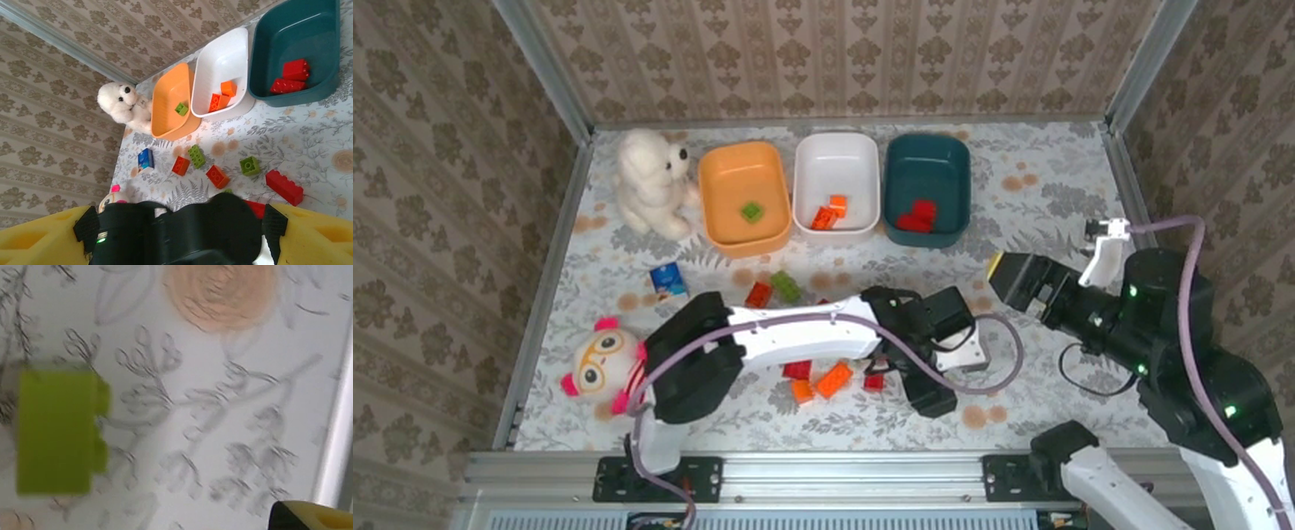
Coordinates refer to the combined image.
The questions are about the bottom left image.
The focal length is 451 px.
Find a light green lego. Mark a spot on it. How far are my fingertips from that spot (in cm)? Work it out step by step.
Where the fingertips would meet: pixel (133, 523), depth ≈ 9.4 cm
Light green lego: pixel (58, 431), depth ≈ 11.2 cm
Forward = object depth − fingertip depth = 11.2 − 9.4 = 1.8 cm
Right of the fingertips ≈ -1.8 cm
Down from the fingertips ≈ -1.6 cm
Total distance = √(forward² + right² + down²) = √(1.8² + (-1.8)² + (-1.6)²) = 3.0 cm
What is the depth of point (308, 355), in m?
0.158
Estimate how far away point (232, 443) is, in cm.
15.5
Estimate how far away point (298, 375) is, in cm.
15.8
